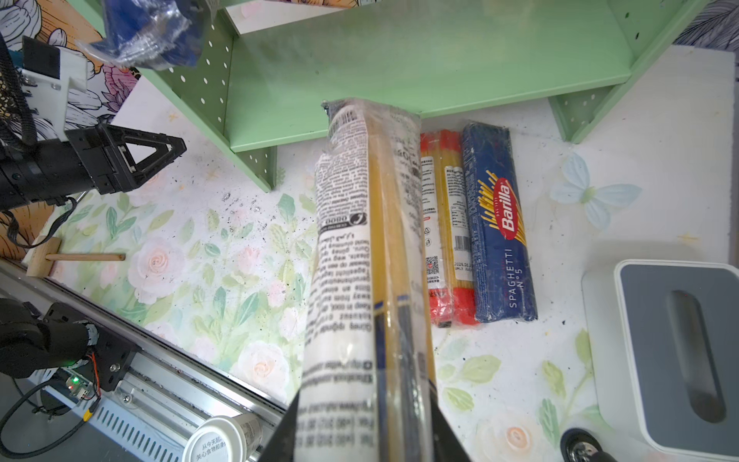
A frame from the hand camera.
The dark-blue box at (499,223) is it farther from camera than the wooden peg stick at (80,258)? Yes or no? no
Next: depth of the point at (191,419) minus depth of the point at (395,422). roughly 324 mm
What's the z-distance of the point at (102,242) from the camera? roughly 493 mm
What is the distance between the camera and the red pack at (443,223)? roughly 367 mm
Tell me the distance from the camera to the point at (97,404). roughly 401 mm
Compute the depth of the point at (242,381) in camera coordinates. roughly 386 mm
